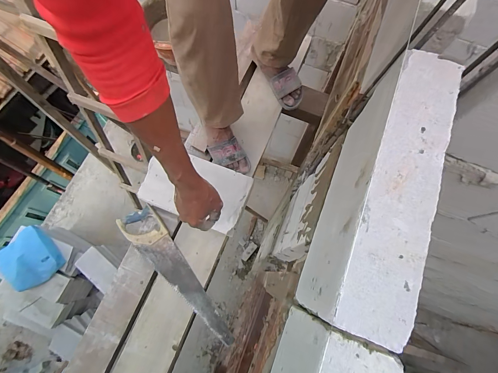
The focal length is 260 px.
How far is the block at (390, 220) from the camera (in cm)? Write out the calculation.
Endpoints: (435, 54), (347, 331)
Actual span: about 40.8 cm
Span in the image = sqrt((435 - 347)^2 + (331 - 54)^2) = 291 px
Depth = focal length * actual span / span in the image = 260 * 40.8 / 291 = 36.5 cm
